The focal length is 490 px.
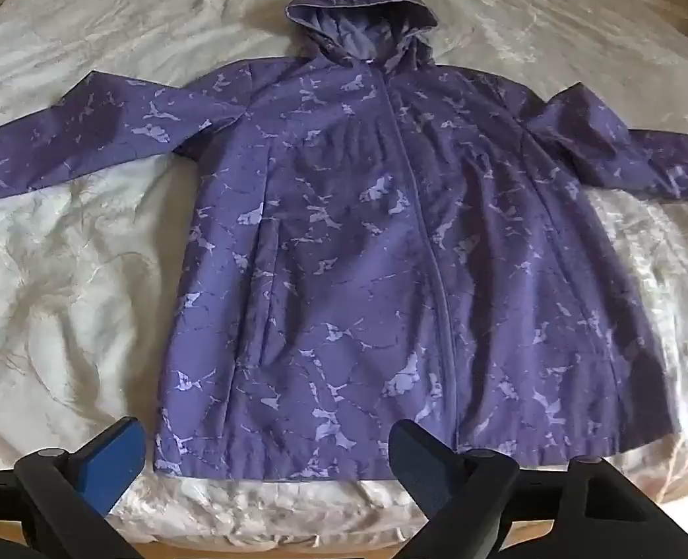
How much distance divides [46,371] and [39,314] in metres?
0.06

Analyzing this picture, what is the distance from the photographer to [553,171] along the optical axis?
542 mm

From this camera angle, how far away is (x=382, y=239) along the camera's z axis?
0.45 metres

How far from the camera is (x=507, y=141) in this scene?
1.878 ft

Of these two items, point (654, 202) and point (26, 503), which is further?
point (654, 202)

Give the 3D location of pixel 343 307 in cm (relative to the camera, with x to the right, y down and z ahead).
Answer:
(0.0, 2.2, 39.6)

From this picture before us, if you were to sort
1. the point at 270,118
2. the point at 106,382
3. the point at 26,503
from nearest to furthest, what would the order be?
1. the point at 26,503
2. the point at 106,382
3. the point at 270,118

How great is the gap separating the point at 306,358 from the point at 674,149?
2.041ft

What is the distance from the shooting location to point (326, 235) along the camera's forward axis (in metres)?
0.44

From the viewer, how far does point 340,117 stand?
55.9 cm

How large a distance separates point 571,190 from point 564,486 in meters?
0.52

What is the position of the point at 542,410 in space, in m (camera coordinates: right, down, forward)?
(0.170, 0.105, 0.377)

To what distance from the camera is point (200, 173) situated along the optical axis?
0.46 metres

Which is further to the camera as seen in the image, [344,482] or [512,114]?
[512,114]

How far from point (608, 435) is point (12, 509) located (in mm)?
433

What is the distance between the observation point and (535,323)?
0.42 m

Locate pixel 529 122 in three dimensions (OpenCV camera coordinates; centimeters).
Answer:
(24.7, -20.6, 58.7)

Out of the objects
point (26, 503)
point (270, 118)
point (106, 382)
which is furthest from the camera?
point (270, 118)

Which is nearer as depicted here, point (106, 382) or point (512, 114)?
point (106, 382)

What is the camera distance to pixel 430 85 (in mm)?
630

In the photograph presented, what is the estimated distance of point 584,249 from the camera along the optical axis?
0.48m

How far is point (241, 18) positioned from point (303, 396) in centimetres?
65.3

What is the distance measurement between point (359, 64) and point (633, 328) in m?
0.47
